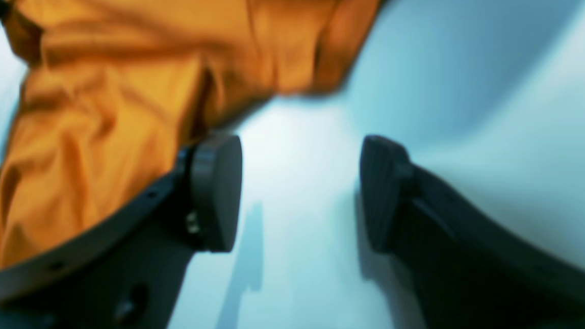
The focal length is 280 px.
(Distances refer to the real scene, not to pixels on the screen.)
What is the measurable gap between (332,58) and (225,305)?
16.4 cm

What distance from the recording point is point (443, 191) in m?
0.078

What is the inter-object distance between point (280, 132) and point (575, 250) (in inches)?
5.80

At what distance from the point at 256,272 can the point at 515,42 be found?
0.586 feet

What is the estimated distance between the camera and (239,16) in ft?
0.580

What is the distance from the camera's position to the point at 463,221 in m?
0.064

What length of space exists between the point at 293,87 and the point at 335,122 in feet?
0.116

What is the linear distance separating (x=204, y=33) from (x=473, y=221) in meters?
0.185

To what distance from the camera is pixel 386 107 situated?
14.8 cm

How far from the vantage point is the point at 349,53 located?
0.523 feet

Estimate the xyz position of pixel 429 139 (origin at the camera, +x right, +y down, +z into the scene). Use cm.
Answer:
(6.7, -1.2, 13.5)

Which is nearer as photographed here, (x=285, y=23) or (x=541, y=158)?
(x=541, y=158)

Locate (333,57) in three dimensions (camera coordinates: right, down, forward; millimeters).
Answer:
(24, -61, 161)

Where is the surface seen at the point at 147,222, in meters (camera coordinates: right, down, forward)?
(-0.036, 0.014, 0.069)

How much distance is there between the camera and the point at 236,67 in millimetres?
183

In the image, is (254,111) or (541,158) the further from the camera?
(254,111)

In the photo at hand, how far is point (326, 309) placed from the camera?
14.5cm

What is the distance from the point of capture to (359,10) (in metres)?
0.156

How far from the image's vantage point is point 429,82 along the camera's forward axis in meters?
0.140

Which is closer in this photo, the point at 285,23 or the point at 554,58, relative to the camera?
the point at 554,58
